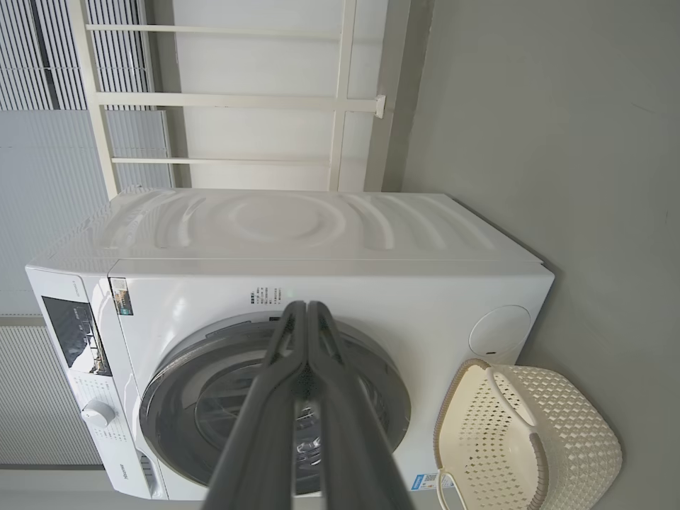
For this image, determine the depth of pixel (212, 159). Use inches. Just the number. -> 39
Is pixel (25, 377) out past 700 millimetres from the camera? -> yes
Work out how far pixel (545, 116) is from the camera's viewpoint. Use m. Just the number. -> 0.61
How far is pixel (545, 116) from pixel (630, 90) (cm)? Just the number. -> 15
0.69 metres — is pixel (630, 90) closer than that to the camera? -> yes
